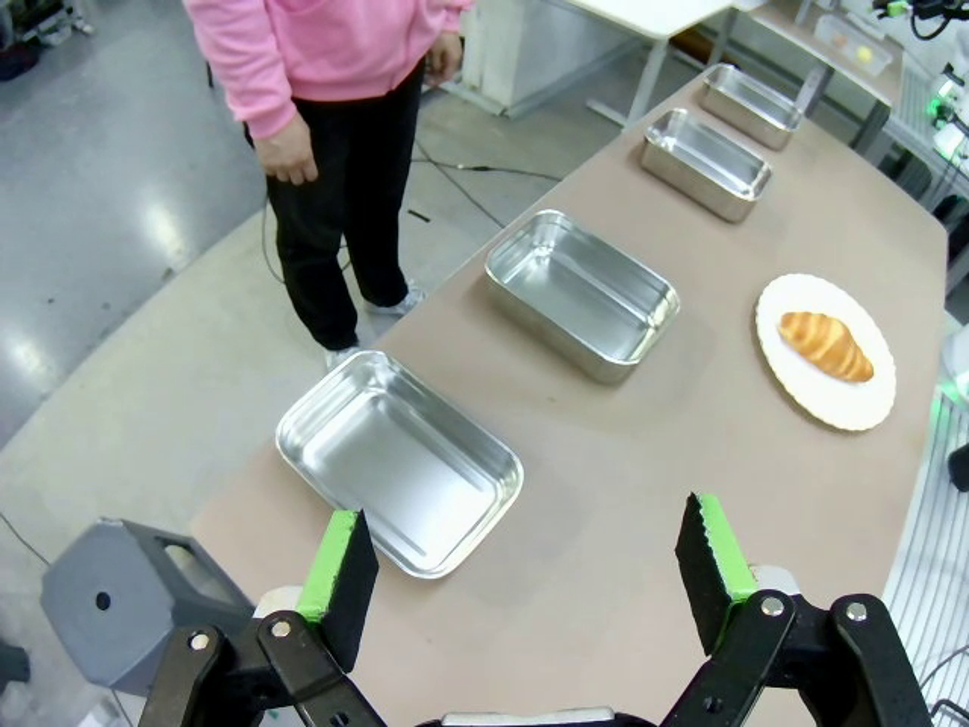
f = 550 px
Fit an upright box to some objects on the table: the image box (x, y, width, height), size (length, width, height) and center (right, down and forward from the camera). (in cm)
- metal tray: [276, 351, 248, 228], [18.5, 12.5, 5.0], [-7.2, 8.4, 45.2] cm
- metal tray: [486, 211, 194, 172], [18.5, 14.1, 5.5], [9.5, -7.0, 55.9] cm

